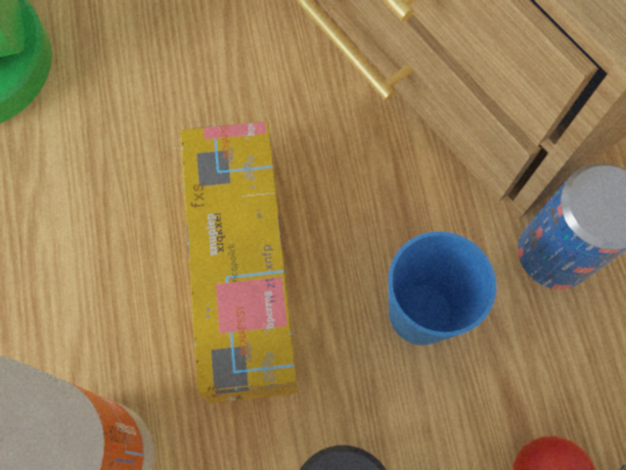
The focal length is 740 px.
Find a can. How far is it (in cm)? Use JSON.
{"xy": [577, 228], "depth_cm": 52.1}
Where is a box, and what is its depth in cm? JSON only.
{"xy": [236, 264], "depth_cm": 56.1}
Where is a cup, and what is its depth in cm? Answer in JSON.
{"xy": [439, 288], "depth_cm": 62.1}
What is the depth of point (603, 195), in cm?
52.8
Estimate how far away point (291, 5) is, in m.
0.718
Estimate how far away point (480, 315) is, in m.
0.523
